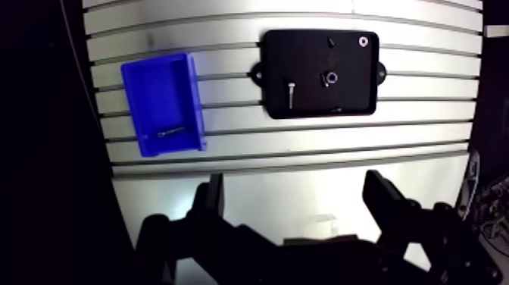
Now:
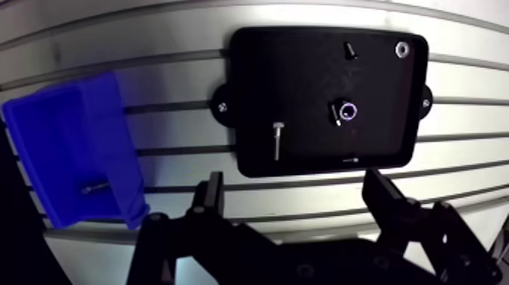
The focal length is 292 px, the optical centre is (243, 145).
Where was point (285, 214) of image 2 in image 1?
[297, 150]
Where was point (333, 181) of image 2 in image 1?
[326, 126]
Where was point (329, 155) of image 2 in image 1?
[322, 106]
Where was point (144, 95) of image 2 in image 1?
[210, 69]
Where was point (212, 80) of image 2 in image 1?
[252, 60]
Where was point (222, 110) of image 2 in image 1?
[258, 77]
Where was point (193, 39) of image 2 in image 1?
[241, 35]
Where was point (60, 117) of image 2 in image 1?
[148, 83]
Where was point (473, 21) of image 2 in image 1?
[413, 21]
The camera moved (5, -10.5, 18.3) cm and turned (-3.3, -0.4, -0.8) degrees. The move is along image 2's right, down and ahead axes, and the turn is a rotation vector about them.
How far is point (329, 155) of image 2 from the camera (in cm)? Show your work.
In image 1: (322, 106)
Lens distortion: small
With the camera's turn undone = (322, 106) rotated by (3.3, 0.4, 0.8) degrees = (326, 90)
Shift in y = 90 - 155 = -65 px
Pixels from centre = 90 - 145 = -55 px
Depth = (focal length · move down - pixels from centre · move ahead) / shift = (292 · (-10.5) - (-55) · 18.3) / (-65) = (-3066 - (-1006.5)) / (-65) = -2059.5 / (-65) = 31.7 cm
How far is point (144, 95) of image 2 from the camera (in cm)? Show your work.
In image 1: (210, 69)
Lens distortion: too large to triangulate
Estimated depth ≈ 28.1 cm
